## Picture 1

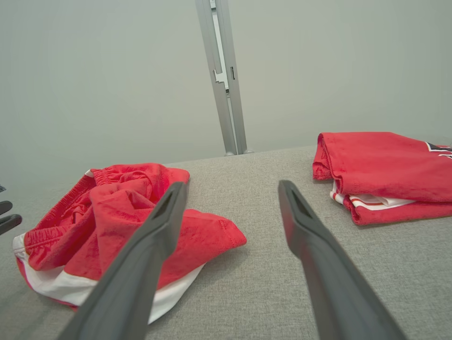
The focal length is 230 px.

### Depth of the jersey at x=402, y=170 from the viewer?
27.7 centimeters

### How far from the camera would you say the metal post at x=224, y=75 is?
67.8 centimeters

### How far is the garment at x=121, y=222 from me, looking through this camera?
19.0 centimeters

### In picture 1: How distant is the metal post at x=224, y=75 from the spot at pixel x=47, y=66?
54.7 centimeters

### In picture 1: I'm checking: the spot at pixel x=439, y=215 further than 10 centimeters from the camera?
yep

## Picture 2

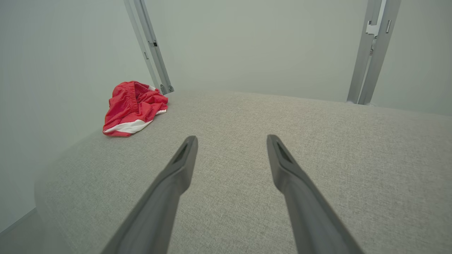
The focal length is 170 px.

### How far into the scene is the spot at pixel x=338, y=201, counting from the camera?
19.2 centimeters

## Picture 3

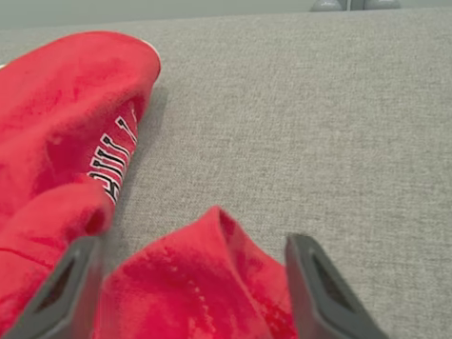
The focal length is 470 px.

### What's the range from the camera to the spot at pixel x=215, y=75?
27.8 centimeters

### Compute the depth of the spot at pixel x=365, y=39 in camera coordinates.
29.9 centimeters

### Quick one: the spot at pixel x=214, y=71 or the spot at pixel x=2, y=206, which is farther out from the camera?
the spot at pixel x=214, y=71

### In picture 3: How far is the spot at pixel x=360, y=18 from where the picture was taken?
32.9 centimeters

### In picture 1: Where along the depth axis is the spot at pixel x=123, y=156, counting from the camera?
83.4 centimeters

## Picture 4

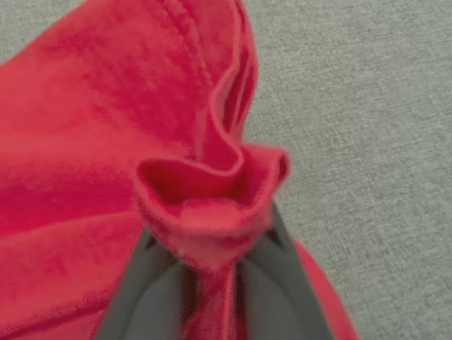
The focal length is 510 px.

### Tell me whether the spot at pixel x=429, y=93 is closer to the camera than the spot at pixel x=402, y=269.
nope

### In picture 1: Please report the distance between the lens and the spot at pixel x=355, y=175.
27.2 centimeters

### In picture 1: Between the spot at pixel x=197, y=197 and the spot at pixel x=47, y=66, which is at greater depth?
the spot at pixel x=47, y=66

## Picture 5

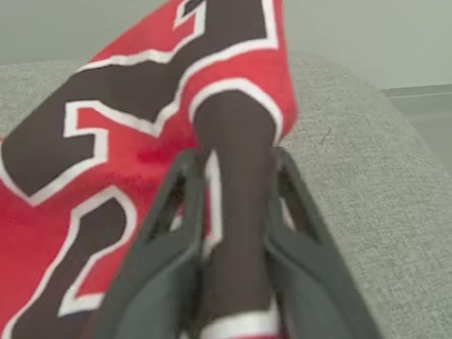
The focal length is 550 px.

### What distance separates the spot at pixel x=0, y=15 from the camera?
55.4 centimeters

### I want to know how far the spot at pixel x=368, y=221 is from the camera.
27.0 centimeters

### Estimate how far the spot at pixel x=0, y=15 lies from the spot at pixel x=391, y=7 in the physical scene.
49.6 centimeters

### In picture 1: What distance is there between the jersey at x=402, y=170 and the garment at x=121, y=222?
31.4 centimeters

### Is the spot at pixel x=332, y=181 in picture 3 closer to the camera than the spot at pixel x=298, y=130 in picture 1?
yep

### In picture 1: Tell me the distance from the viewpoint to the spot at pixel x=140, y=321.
6.2 centimeters

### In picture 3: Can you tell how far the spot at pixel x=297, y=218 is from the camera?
19.2 centimeters

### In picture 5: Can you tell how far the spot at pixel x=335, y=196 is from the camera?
27.7 centimeters

